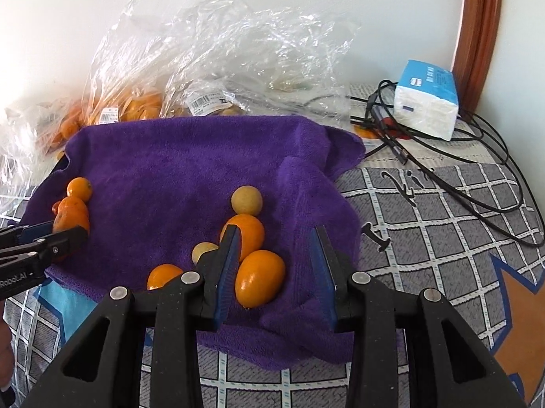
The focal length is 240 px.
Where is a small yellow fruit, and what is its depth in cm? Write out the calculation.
Position in the image: (247, 198)
Edges: (231, 198), (262, 202)
Apparent size = sqrt((262 - 231)**2 + (202 - 198)**2) = 31 px
Physical size ~ 2.6 cm
Depth = focal length * physical size / apparent size = 240 * 2.6 / 31 = 20.1 cm
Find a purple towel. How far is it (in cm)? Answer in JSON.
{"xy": [164, 180], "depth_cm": 23.7}
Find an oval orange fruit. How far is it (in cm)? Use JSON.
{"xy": [164, 272], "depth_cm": 14.4}
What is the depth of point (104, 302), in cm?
5.6
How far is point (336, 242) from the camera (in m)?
0.163
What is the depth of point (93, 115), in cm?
32.5
